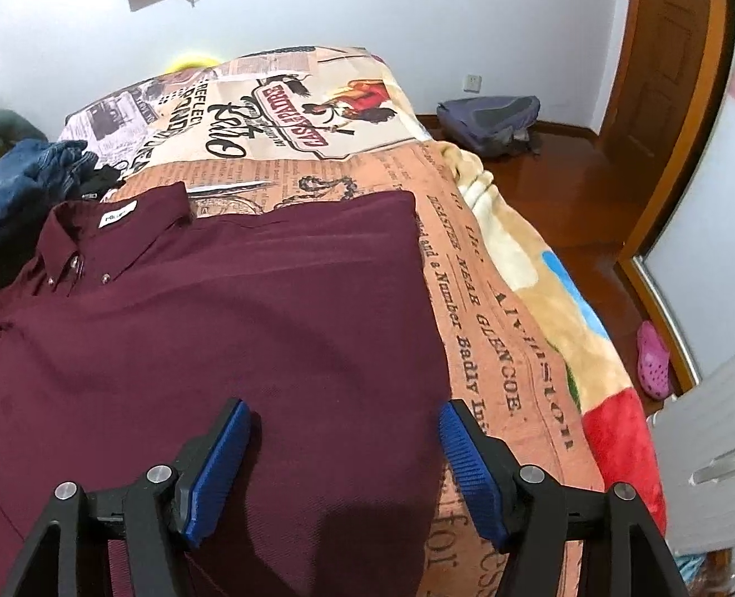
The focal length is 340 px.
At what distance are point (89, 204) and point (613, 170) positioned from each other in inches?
80.02

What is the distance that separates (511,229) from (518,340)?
153mm

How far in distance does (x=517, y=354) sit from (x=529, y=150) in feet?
5.09

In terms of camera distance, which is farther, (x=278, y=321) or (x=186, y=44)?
(x=186, y=44)

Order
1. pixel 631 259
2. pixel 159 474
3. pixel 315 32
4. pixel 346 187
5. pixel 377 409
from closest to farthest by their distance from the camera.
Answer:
pixel 159 474
pixel 377 409
pixel 346 187
pixel 631 259
pixel 315 32

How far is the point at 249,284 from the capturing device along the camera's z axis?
0.503 ft

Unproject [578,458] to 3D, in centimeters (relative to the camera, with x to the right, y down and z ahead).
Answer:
(10.7, 7.6, 13.3)

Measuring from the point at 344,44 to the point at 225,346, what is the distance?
1.47 m

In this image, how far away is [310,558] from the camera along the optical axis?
0.275 feet

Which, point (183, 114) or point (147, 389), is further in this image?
point (183, 114)

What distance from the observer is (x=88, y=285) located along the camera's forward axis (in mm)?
236

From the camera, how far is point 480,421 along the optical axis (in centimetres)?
13.6

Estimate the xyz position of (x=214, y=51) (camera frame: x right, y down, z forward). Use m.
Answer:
(-0.588, -1.019, 1.026)

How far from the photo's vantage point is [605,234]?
1.07m

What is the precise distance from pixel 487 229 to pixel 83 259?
383 mm

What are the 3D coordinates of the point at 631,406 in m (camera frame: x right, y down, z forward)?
(0.173, 0.065, 0.166)

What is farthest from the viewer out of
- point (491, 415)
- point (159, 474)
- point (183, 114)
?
point (183, 114)

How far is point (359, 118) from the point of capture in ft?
1.65

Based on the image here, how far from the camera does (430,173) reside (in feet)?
0.99

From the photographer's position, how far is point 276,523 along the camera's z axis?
8.9cm

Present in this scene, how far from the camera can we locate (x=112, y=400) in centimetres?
12.2

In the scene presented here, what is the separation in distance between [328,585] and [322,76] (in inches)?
28.40
